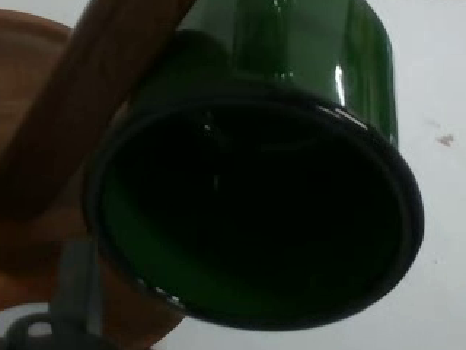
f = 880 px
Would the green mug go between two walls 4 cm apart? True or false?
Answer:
False
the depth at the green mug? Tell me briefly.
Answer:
Close to 29.6 cm.
